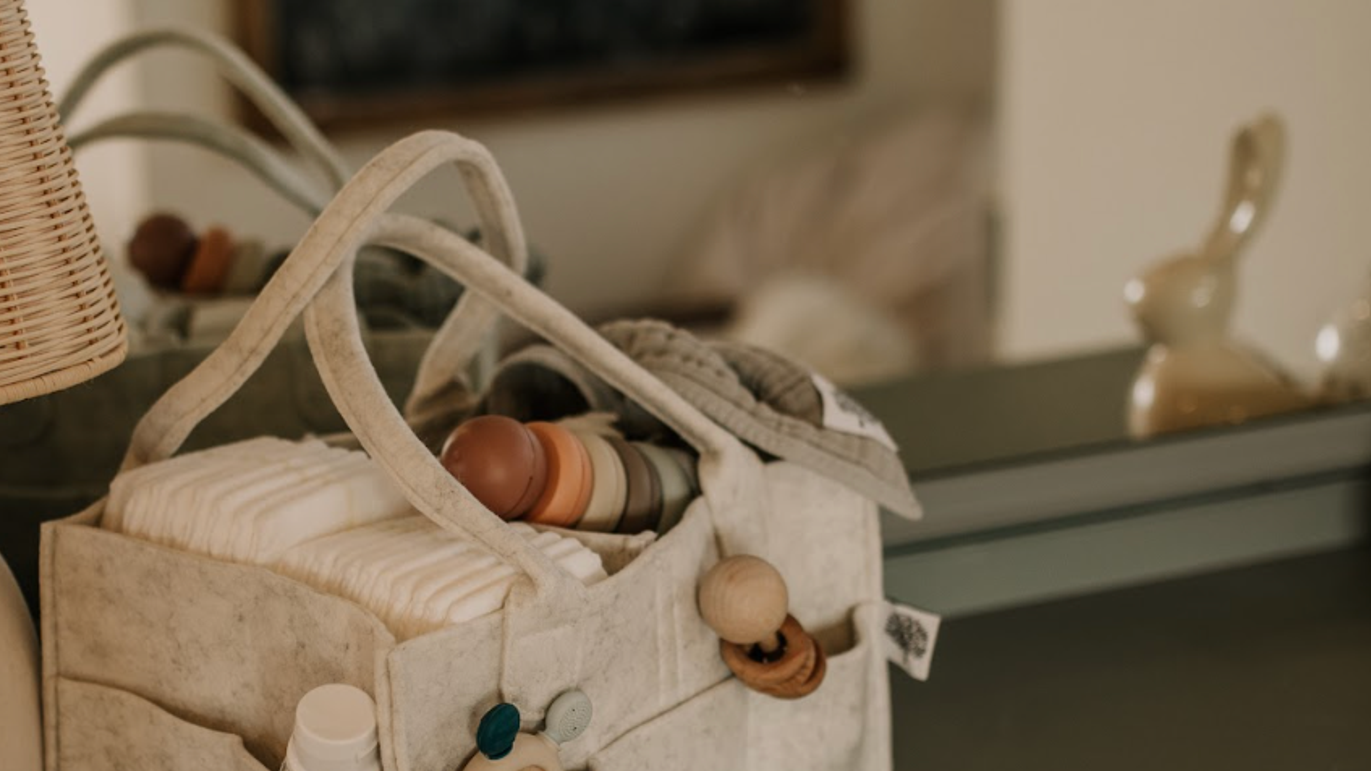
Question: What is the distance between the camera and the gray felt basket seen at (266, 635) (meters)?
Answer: 1.235

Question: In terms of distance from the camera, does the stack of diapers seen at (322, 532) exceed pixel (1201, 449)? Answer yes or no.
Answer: No

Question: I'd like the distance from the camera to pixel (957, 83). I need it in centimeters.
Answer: 155.8

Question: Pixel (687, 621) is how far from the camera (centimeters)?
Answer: 129.0

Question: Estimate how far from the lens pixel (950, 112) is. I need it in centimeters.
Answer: 156.1

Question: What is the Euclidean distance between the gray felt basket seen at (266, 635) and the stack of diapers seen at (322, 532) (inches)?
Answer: 1.9

